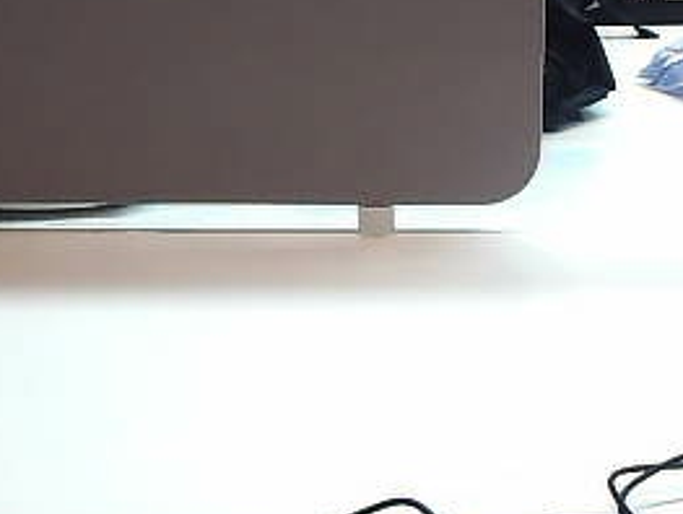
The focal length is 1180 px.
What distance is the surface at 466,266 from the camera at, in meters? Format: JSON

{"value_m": 0.67}

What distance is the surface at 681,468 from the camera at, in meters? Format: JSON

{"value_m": 0.46}

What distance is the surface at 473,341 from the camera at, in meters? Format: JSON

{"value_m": 0.58}

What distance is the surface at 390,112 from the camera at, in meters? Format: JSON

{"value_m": 0.69}

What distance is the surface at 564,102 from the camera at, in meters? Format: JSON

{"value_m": 0.95}

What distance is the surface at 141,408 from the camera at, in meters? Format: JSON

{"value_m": 0.53}

